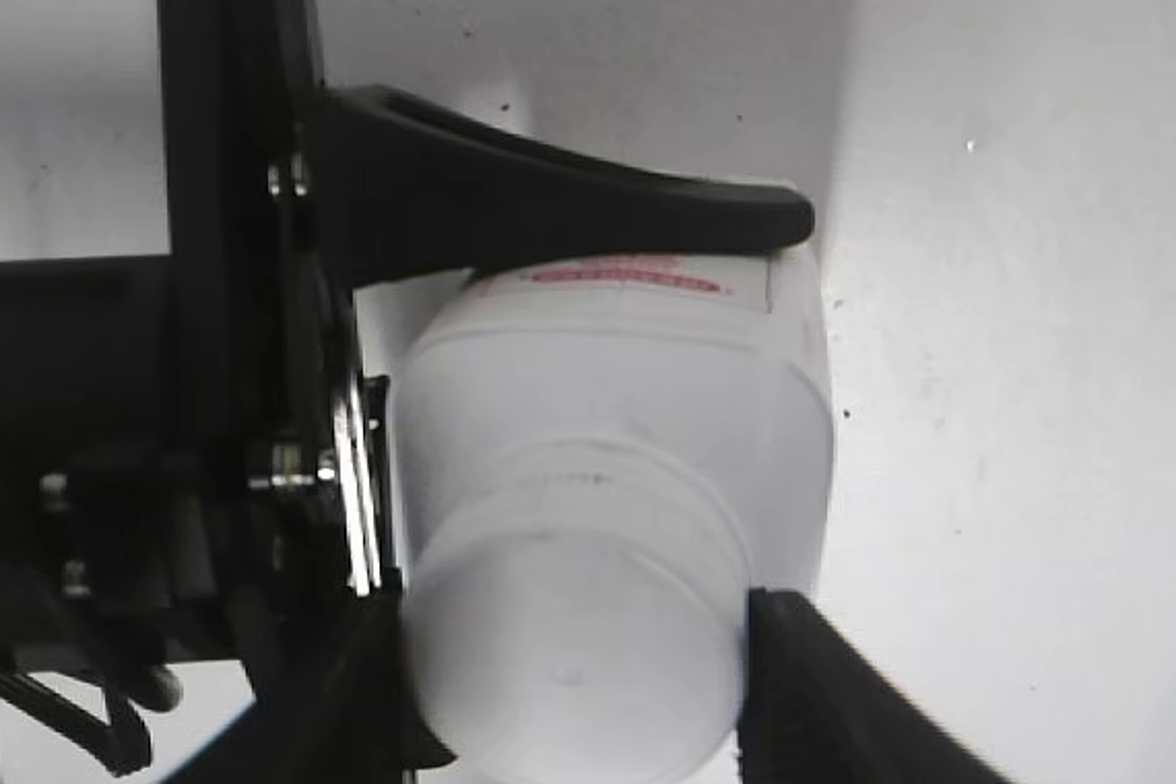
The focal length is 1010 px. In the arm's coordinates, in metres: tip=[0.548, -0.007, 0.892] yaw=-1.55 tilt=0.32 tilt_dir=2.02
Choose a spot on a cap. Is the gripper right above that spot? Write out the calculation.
Cap: pixel (570, 661)
Going straight down, the gripper lands at: (577, 669)
Error right in the picture: about 0.002 m
Error up in the picture: about 0.013 m
Picture right, in the arm's axes = (cos(yaw), sin(yaw)) = (cos(-1.55), sin(-1.55)) = (0.021, -1.000)
Picture up, in the arm's axes = (-sin(yaw), cos(yaw)) = (1.000, 0.021)
Move = error right * picture right + error up * picture up = 0.002 * (0.021, -1.000) + 0.013 * (1.000, 0.021) = (0.013, -0.002) m
New position = tip + move = (0.548, -0.007) + (0.013, -0.002) = (0.561, -0.009) m
Distance to move = sqrt(0.013^2 + (-0.002)^2) = 0.013 m
Lined up (within 0.02 m)? 0.013 < 0.02, so yes
